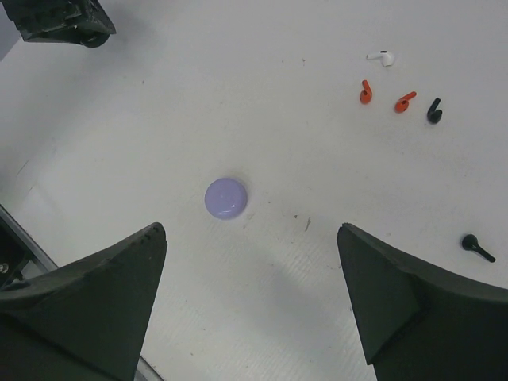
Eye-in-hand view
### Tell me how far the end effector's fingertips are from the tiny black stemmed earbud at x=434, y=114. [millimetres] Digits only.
293

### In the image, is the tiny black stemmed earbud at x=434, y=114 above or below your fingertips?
above

